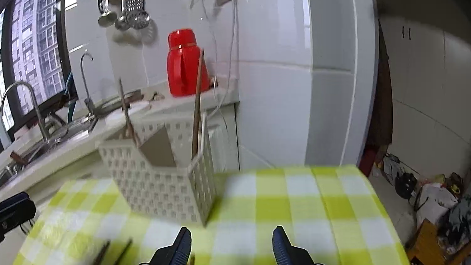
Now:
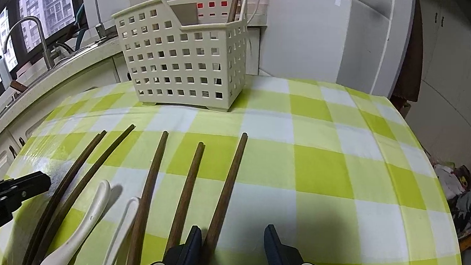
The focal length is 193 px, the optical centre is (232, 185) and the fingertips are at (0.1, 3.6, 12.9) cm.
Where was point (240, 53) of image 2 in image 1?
[207, 174]
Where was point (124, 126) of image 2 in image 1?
[125, 237]
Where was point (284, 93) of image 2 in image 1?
[251, 196]
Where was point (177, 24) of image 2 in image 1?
[150, 166]
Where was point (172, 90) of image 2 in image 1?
[157, 210]
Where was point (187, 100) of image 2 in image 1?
[170, 218]
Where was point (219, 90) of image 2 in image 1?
[193, 214]
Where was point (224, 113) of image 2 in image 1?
[200, 229]
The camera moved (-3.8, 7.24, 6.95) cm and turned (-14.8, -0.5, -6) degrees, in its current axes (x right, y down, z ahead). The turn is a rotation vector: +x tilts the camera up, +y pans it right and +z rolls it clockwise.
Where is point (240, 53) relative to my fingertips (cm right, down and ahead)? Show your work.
Match in image 1: (207, 174)
Lens distortion: too large to triangulate
Estimated depth ≈ 19.0 cm
Right of the camera ≈ 0.9 cm
Down from the camera ≈ -15.7 cm
Offset = (right, down, depth) - fingertips = (0.9, -15.7, 19.0) - (0.1, 3.6, 12.9) = (0.8, -19.3, 6.1) cm
Would the fingertips close on that exact spot? no
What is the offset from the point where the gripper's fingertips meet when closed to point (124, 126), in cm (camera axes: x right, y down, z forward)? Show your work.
Match in image 1: (125, 237)
Lens distortion: too large to triangulate
Estimated depth ≈ 21.6 cm
Right of the camera ≈ -14.2 cm
Down from the camera ≈ -7.7 cm
Offset = (right, down, depth) - fingertips = (-14.2, -7.7, 21.6) - (0.1, 3.6, 12.9) = (-14.3, -11.3, 8.7) cm
Would the fingertips close on that exact spot? no
